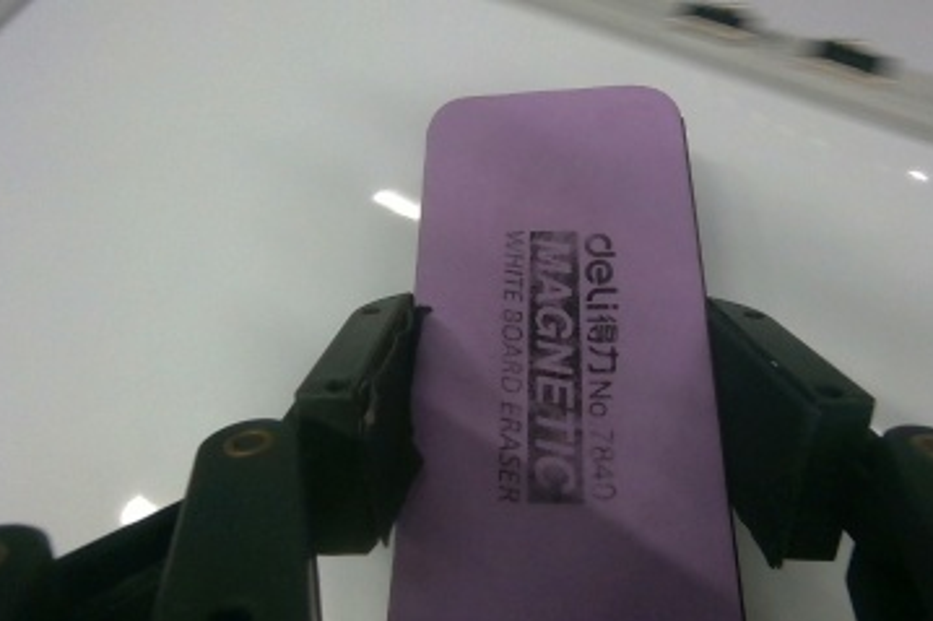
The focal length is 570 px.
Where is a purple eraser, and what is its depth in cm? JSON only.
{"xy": [565, 526], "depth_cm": 7.6}
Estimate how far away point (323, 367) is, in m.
0.073
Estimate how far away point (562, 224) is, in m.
0.089
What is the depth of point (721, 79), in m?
0.143
